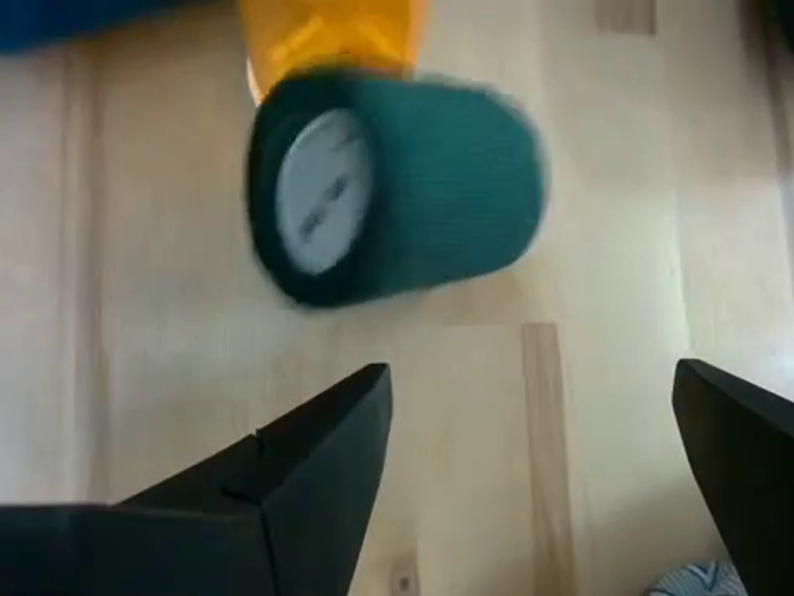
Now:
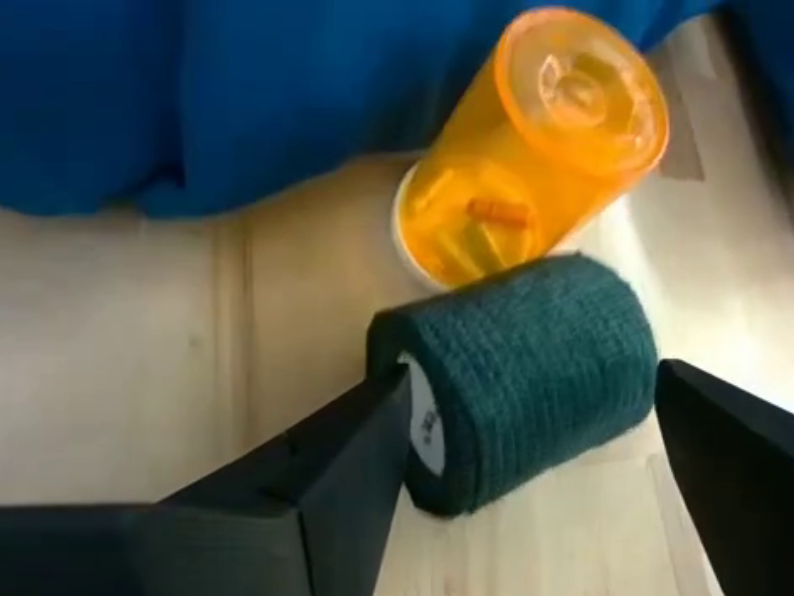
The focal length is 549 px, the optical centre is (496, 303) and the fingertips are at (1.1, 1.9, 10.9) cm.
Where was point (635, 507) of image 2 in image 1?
[499, 377]
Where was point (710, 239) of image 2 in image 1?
[653, 106]
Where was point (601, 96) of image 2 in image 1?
out of view
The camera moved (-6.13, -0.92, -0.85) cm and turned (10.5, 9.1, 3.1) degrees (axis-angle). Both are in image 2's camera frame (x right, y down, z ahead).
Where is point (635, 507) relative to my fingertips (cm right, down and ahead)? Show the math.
Match in image 1: (499, 377)
Lens distortion: small
With the camera's turn undone = (499, 377) rotated by (-10.5, -9.1, -3.1) degrees = (416, 487)
Disparity in x = 416 − 635 = -219 px
Pixels from centre = 416 − 496 = -80 px
Depth = (focal length × move right − pixels from centre × move ahead) / disparity = (549 × (-6.13) − (-80) × (-0.85)) / (-219) = (-3365.37 − 68) / (-219) = -3433.37 / (-219) = 15.7 cm
Right of the camera = (x − centre x) × depth / focal length = (635 − 496) × 15.7 / 549 = 4.0 cm
Down from the camera = (y − centre y) × depth / focal length = (507 − 303) × 15.7 / 549 = 5.8 cm
Offset = (right, down, depth) − fingertips = (4.0, 5.8, 15.7) − (1.1, 1.9, 10.9) = (2.9, 3.9, 4.8) cm
Would the fingertips close on that exact spot? no
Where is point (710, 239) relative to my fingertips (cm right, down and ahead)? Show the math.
Match in image 1: (653, 106)
Lens distortion: small
With the camera's turn undone = (653, 106) rotated by (-10.5, -9.1, -3.1) degrees = (549, 213)
Disparity in x = 549 − 710 = -161 px
Pixels from centre = 549 − 496 = 53 px
Depth = (focal length × move right − pixels from centre × move ahead) / disparity = (549 × (-6.13) − 53 × (-0.85)) / (-161) = (-3365.37 − (-45.05)) / (-161) = -3320.32 / (-161) = 20.6 cm
Right of the camera = (x − centre x) × depth / focal length = (710 − 496) × 20.6 / 549 = 8.0 cm
Down from the camera = (y − centre y) × depth / focal length = (239 − 303) × 20.6 / 549 = -2.4 cm
Offset = (right, down, depth) − fingertips = (8.0, -2.4, 20.6) − (1.1, 1.9, 10.9) = (6.9, -4.3, 9.7) cm
Would the fingertips close on that exact spot? no
